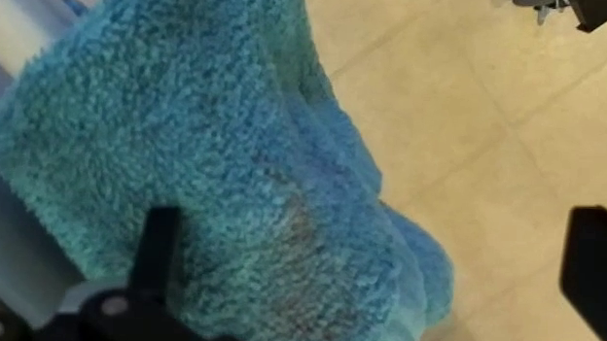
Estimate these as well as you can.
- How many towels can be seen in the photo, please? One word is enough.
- One
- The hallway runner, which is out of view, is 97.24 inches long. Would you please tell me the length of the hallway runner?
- The hallway runner is 97.24 inches long.
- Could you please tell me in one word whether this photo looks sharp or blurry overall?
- Blurry
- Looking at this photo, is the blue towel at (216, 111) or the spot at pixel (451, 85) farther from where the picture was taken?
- The spot at pixel (451, 85).
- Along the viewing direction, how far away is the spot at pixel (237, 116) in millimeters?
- 163 mm.
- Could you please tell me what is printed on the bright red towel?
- The towel is blue, not red.
